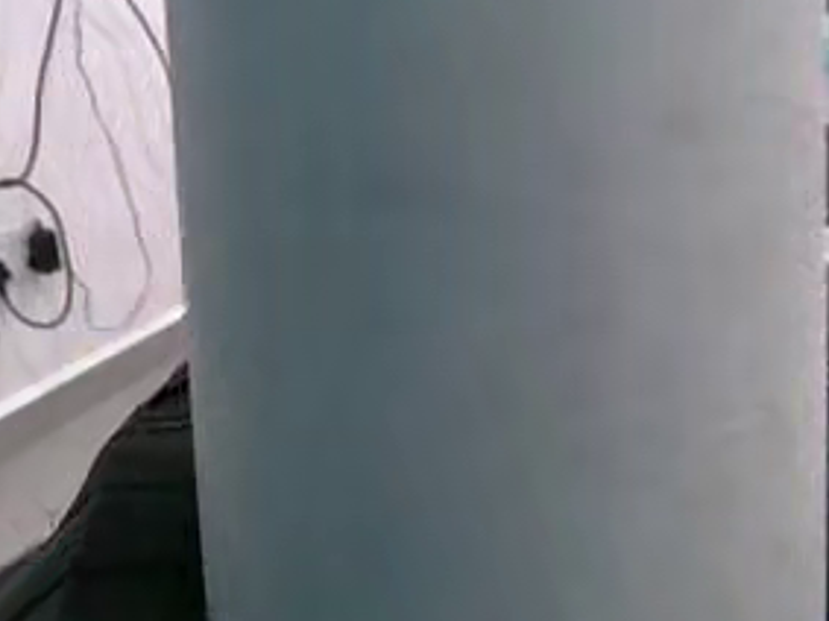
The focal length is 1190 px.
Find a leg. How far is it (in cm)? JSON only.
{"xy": [487, 171], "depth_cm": 5.7}
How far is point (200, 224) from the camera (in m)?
0.065
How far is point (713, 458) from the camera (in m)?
0.059
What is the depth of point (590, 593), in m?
0.058
